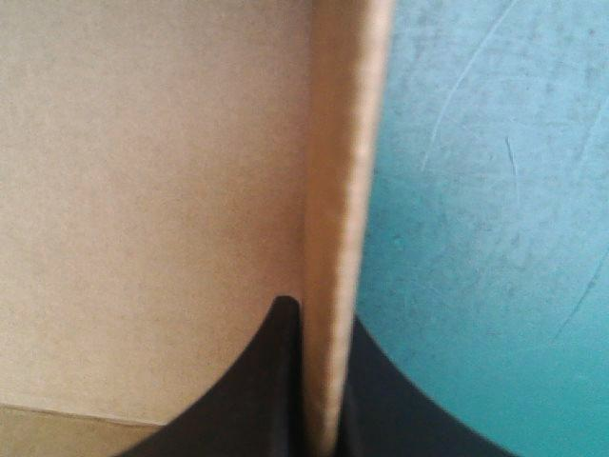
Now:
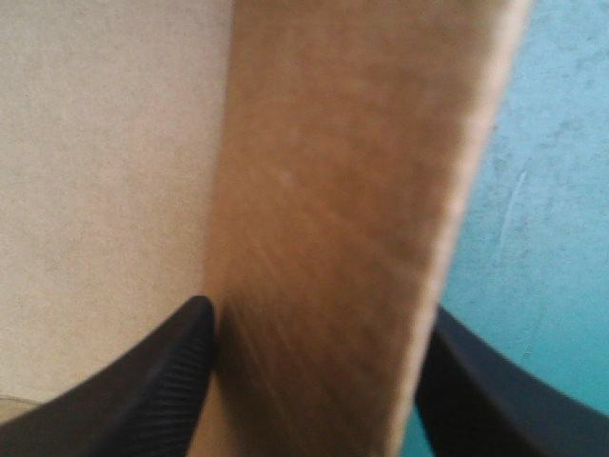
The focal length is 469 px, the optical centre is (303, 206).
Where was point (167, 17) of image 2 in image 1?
out of view
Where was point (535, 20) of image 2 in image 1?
out of view
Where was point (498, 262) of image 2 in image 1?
[576, 181]
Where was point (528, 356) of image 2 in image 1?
[592, 285]
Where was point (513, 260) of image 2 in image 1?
[592, 181]
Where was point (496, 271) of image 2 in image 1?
[572, 192]
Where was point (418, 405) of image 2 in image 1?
on the gripper
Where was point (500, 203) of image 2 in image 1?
[589, 117]
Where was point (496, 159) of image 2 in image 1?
[591, 68]
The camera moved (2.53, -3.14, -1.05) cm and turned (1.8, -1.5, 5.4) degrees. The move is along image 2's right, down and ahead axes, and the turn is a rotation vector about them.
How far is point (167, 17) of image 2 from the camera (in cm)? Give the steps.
In image 1: out of view, so can't triangulate
Depth by eye ≈ 15.6 cm
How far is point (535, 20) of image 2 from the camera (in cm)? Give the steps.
In image 1: out of view, so can't triangulate
Depth by eye ≈ 14.9 cm
